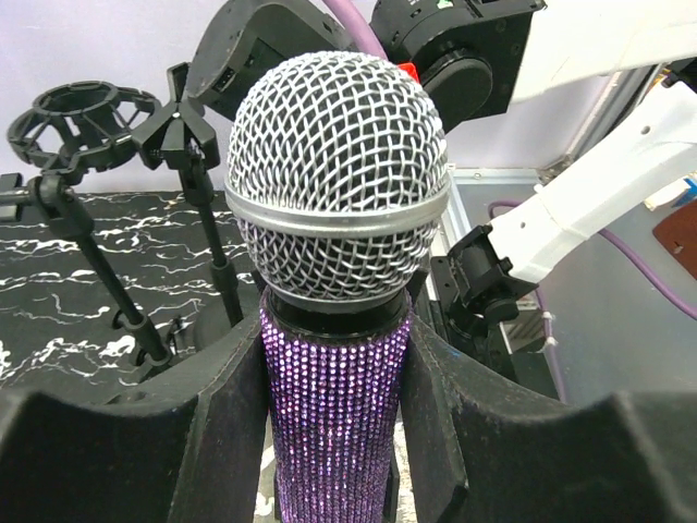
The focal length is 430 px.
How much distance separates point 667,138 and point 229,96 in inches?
12.44

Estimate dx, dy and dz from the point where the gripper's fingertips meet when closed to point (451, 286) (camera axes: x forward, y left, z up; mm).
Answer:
(423, -151, -10)

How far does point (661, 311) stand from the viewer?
22.84 inches

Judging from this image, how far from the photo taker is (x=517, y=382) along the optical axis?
0.51m

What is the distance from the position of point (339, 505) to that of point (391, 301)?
71 millimetres

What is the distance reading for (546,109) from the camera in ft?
2.13

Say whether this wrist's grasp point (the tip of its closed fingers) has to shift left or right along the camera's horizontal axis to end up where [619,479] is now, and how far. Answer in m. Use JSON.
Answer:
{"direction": "right", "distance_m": 0.027}

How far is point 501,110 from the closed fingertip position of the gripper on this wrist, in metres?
0.17

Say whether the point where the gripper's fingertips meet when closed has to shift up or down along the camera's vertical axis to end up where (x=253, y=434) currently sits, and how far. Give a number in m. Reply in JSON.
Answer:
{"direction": "down", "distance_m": 0.024}

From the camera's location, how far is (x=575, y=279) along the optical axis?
0.60 meters

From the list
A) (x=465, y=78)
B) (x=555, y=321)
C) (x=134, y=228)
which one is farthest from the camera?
(x=134, y=228)

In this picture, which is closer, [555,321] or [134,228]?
[555,321]

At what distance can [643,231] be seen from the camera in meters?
0.66

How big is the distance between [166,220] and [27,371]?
0.25m

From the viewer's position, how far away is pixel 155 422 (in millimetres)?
50

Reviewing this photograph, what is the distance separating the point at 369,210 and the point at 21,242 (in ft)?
2.20

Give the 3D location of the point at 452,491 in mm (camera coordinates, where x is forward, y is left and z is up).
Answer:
(76, -20, -41)

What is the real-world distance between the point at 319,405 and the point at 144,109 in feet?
0.94

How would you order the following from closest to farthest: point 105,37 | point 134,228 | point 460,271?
point 460,271 < point 105,37 < point 134,228

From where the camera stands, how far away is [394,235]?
3.19 inches

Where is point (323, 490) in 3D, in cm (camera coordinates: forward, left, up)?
(12.7, 0.5, -6.7)

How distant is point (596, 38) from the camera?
0.22m

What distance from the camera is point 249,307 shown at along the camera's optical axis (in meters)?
0.53

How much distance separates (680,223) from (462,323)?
0.39m

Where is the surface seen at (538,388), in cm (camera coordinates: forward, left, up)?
(50.2, -23.5, -14.6)

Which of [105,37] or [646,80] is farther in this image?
[646,80]

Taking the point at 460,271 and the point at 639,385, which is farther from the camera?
the point at 639,385
